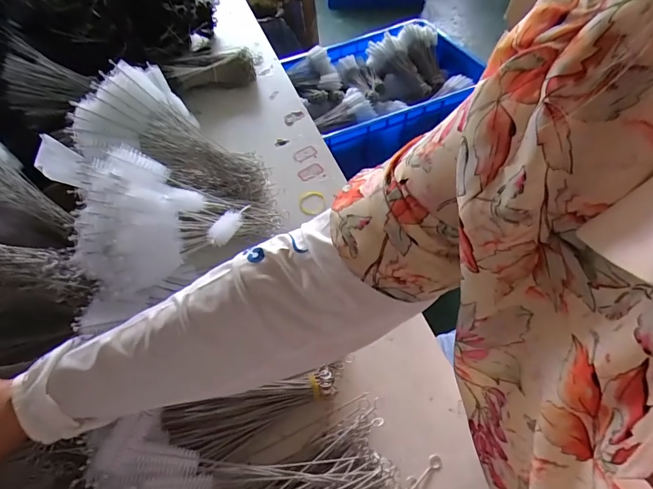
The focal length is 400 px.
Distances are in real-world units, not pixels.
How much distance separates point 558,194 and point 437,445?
271mm

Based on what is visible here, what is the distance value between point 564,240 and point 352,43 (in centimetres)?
119.6

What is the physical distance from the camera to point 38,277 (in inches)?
15.03

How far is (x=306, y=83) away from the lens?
113.9 centimetres

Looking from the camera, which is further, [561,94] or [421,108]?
[421,108]

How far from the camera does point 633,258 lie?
15.4 cm

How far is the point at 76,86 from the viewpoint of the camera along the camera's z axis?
2.002 feet

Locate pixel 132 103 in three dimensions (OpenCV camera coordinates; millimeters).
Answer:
(-213, -155, 435)

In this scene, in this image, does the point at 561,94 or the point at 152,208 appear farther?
the point at 152,208

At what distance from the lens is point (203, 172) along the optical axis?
0.474 meters

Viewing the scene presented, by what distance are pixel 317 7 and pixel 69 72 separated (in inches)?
76.00

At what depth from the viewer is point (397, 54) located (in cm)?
113.8

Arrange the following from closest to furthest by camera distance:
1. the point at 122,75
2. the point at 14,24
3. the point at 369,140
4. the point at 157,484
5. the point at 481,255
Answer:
the point at 481,255 < the point at 157,484 < the point at 122,75 < the point at 14,24 < the point at 369,140

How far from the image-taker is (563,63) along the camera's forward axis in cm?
16.2

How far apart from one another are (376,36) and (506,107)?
1192 millimetres

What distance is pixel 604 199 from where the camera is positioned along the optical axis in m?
0.176

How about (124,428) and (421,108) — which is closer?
(124,428)

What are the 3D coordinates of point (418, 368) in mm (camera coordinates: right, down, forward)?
(93, 126, 403)

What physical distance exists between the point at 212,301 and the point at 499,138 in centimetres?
20.8

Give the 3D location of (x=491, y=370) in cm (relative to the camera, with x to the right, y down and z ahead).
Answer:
(10.6, 8.1, 25.3)

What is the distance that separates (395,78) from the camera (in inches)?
44.87

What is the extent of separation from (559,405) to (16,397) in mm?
333

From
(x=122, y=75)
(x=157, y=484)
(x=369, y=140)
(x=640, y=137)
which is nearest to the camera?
(x=640, y=137)
